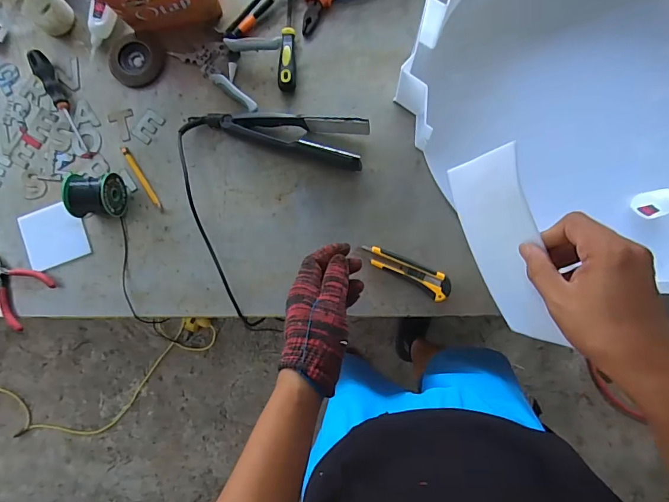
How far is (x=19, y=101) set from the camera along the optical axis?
2.405 ft

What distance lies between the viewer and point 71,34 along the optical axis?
744 millimetres

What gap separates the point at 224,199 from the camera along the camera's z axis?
694 millimetres

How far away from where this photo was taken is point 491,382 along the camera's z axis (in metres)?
0.64

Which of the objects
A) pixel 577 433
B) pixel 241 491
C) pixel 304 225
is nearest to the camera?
pixel 241 491

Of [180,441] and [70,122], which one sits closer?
[70,122]

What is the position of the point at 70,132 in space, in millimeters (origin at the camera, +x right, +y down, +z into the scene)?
(-466, -208, 722)

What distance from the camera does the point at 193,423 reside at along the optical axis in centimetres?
142.4

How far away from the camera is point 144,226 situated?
27.43 inches

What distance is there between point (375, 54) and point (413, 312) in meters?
0.44

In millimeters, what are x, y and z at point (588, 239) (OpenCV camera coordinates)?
(197, -9, 318)

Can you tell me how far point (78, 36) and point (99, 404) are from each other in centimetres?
120.8

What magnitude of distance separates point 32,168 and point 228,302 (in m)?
0.43

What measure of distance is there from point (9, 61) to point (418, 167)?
76.0 cm

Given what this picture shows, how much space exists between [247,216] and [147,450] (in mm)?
1149

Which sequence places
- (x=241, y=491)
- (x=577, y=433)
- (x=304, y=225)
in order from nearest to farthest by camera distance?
(x=241, y=491) < (x=304, y=225) < (x=577, y=433)

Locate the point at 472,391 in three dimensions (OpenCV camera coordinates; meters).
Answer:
(0.196, 0.198, 0.579)

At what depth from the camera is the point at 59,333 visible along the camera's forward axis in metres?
1.45

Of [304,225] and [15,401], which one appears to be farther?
[15,401]

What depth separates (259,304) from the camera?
677 millimetres

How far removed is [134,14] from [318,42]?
0.987 feet

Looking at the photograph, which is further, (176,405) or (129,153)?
(176,405)

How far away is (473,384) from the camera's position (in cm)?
60.6
